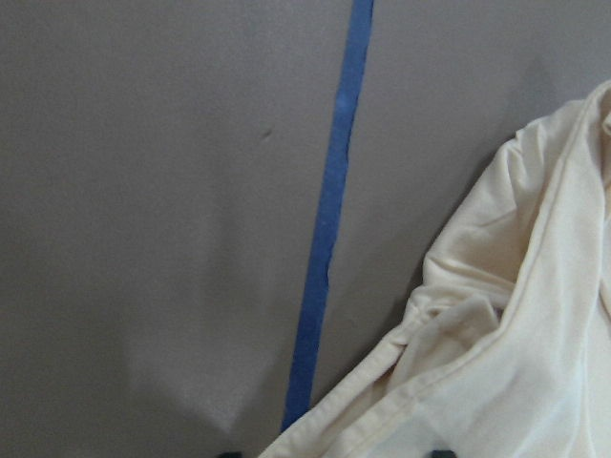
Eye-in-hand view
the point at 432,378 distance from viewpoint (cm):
14.1
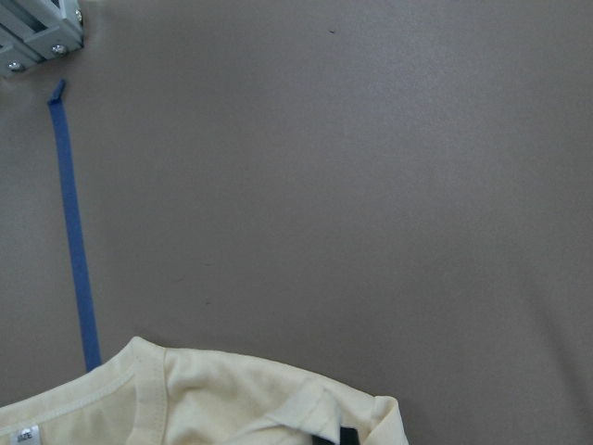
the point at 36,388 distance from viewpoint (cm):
24.8
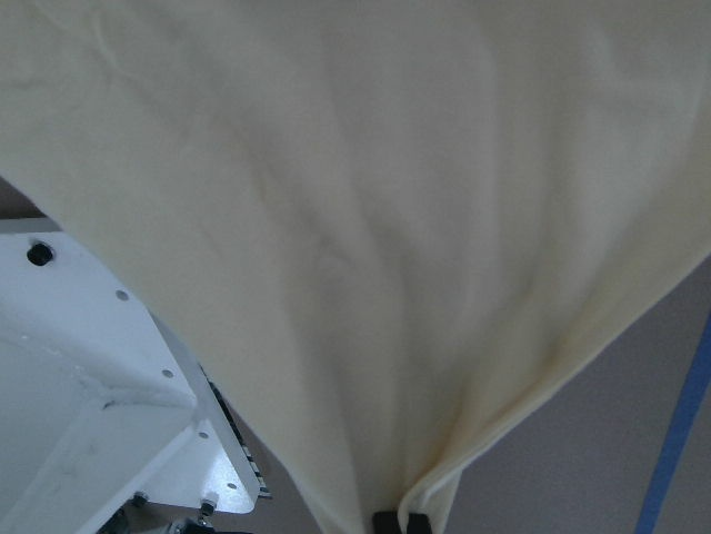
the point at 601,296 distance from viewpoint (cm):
18.4
